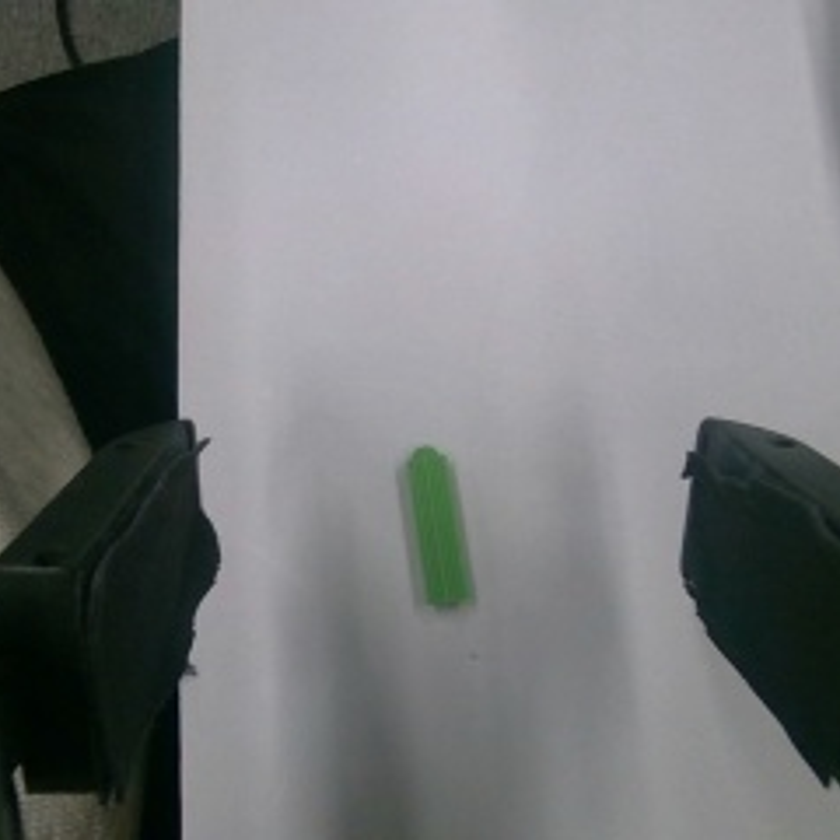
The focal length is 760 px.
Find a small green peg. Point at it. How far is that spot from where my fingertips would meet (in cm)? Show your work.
Where the fingertips would meet: pixel (440, 464), depth ≈ 11.2 cm
Small green peg: pixel (439, 526), depth ≈ 12.4 cm
Forward = object depth - fingertip depth = 12.4 - 11.2 = 1.2 cm
Right of the fingertips ≈ 0.1 cm
Down from the fingertips ≈ 1.1 cm
Distance = √(forward² + right² + down²) = √(1.2² + 0.1² + 1.1²) = 1.6 cm
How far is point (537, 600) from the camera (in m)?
0.125
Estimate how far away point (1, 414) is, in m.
0.183
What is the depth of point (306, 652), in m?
0.128
